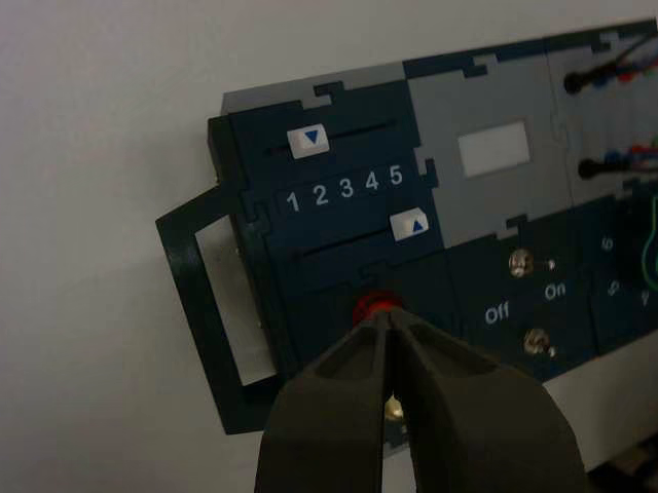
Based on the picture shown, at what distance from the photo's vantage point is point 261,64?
12.13 inches

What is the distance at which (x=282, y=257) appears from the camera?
23.4 centimetres

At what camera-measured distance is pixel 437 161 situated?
0.254m

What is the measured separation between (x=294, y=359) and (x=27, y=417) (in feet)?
0.600

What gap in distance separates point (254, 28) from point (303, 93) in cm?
10.8

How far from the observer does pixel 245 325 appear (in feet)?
0.994

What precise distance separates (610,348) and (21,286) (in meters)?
0.389

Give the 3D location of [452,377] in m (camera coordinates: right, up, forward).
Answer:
(0.025, -0.026, 0.086)

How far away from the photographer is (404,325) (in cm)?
11.9

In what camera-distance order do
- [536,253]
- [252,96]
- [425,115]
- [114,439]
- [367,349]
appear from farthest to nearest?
[114,439] → [536,253] → [425,115] → [252,96] → [367,349]

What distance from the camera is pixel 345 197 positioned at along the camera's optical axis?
0.789 ft

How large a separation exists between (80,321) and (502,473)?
0.957ft

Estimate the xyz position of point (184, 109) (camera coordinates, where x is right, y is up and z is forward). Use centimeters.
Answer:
(-9.4, 9.0, 29.8)

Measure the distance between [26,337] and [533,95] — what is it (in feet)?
1.141

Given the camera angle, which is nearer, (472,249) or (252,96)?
(252,96)

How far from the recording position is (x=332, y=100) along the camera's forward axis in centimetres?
23.5

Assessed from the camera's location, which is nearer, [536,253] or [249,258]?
[249,258]

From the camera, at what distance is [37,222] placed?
0.282 metres

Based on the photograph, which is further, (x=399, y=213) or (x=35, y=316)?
(x=35, y=316)

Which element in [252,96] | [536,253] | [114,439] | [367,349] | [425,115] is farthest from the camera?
[114,439]

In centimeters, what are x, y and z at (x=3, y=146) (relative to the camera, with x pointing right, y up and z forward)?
(-19.1, 5.9, 27.4)

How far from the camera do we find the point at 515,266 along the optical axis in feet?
0.895

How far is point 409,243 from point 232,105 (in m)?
0.119
